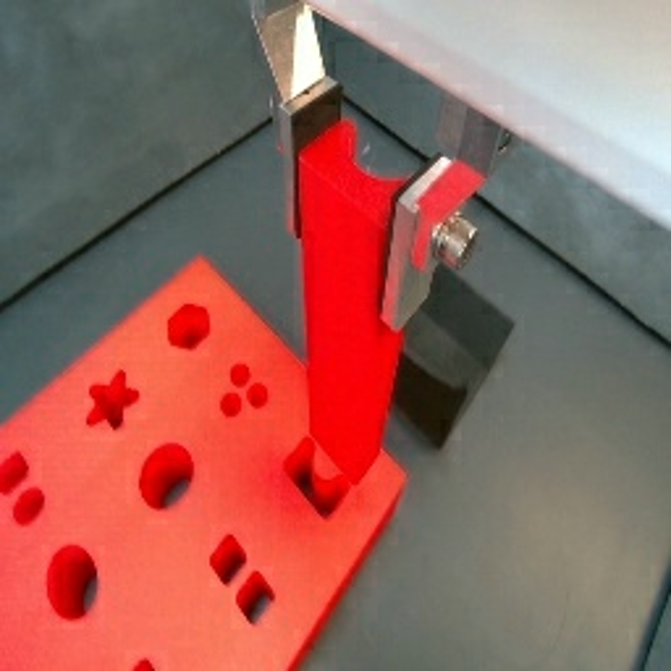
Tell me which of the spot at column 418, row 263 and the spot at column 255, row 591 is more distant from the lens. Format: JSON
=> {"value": "spot at column 255, row 591"}
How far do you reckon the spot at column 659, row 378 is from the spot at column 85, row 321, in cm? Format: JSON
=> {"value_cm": 54.2}
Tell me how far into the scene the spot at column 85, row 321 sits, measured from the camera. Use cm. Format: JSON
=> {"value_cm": 38.7}
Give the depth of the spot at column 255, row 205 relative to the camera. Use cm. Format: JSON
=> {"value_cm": 46.4}
